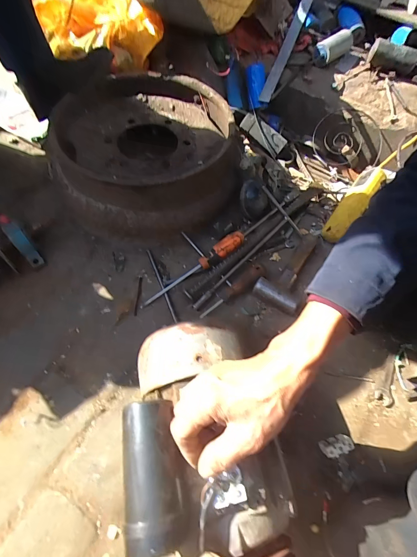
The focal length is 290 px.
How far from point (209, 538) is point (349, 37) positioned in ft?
3.518

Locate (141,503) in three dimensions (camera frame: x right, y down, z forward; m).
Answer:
(-0.059, 0.197, 0.256)

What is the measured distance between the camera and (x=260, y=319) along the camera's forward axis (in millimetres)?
581

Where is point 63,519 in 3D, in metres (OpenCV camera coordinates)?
(-0.208, 0.345, 0.418)

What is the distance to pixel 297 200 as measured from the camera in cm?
70.1

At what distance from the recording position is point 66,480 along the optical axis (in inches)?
17.38

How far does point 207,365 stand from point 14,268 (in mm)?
470

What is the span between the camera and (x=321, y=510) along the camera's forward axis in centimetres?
43.5

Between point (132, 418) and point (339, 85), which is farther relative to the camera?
point (339, 85)

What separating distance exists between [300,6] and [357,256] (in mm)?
899

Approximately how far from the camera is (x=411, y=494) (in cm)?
32.6

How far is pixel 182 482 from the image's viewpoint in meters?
0.302

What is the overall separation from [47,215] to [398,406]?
2.768ft

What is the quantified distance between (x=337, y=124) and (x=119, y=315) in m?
0.689

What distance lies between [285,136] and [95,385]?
30.87 inches

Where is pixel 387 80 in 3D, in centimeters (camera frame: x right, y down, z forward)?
(45.1, -49.7, 73.5)

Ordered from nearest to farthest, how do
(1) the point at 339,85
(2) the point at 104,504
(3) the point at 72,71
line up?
(2) the point at 104,504, (3) the point at 72,71, (1) the point at 339,85

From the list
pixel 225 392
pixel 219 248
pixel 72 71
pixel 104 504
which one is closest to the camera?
pixel 225 392

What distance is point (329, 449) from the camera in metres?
0.449

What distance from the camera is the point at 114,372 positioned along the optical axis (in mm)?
519

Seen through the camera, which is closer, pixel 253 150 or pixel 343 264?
pixel 343 264

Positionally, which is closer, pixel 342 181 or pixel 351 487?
pixel 351 487

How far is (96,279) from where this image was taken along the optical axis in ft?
2.012
